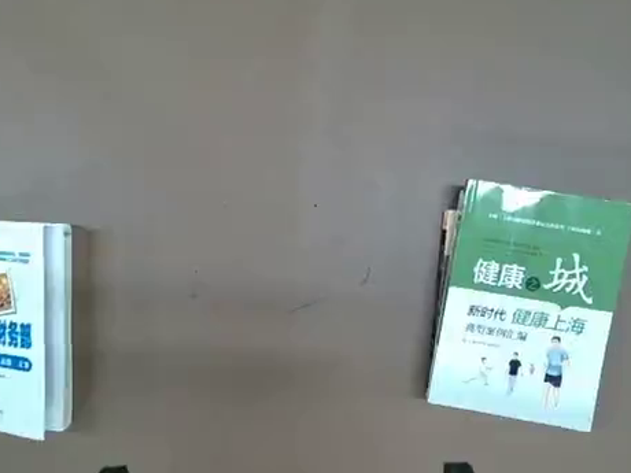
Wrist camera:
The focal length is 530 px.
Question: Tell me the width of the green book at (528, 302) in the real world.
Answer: 18.3 cm

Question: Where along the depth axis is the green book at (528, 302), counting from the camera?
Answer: 55.8 cm

